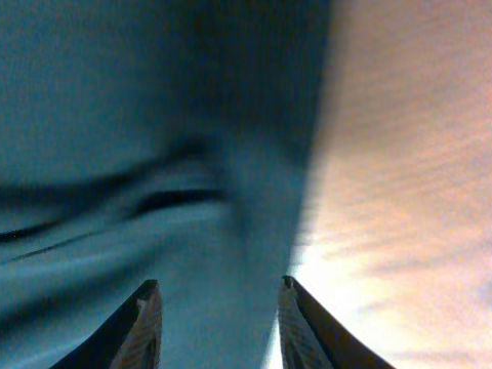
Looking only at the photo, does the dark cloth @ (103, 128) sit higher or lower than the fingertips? higher
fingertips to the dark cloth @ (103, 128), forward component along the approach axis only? 6 cm
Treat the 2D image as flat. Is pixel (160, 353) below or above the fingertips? below
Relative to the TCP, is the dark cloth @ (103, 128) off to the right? no
